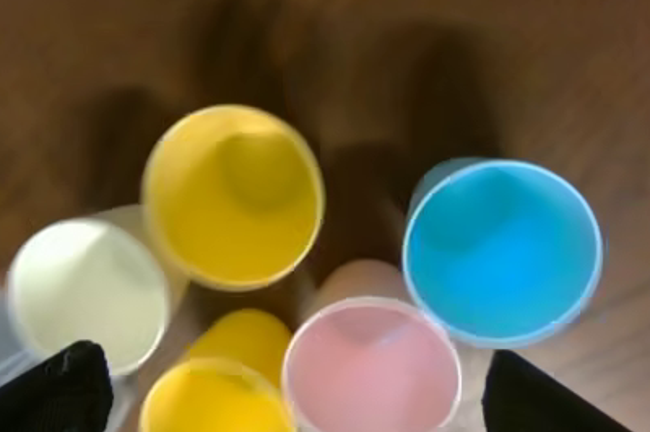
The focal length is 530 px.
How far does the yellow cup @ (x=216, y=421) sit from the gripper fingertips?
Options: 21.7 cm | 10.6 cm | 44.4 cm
21.7 cm
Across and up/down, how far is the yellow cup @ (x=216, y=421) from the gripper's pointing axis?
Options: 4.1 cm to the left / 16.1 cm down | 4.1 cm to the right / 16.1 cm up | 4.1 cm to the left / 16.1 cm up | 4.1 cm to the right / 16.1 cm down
4.1 cm to the left / 16.1 cm down
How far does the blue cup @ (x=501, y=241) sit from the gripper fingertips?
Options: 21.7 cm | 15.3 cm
21.7 cm
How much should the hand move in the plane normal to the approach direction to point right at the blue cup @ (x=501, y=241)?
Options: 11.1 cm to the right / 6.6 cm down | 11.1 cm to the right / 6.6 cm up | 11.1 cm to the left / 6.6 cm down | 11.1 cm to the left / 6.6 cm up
11.1 cm to the right / 6.6 cm down
